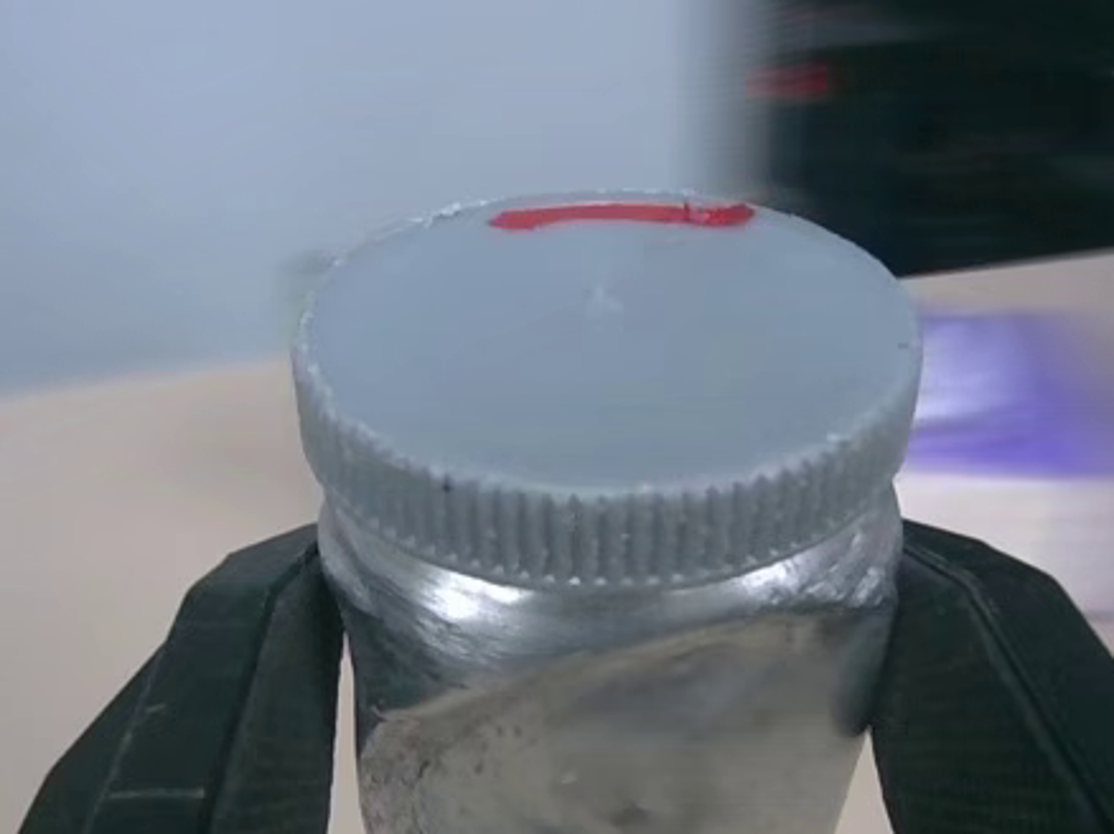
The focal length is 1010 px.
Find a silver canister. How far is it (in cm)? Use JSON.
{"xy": [606, 423], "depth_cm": 7.0}
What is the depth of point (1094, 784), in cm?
6.0
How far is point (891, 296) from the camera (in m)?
0.082
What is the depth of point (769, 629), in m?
0.072
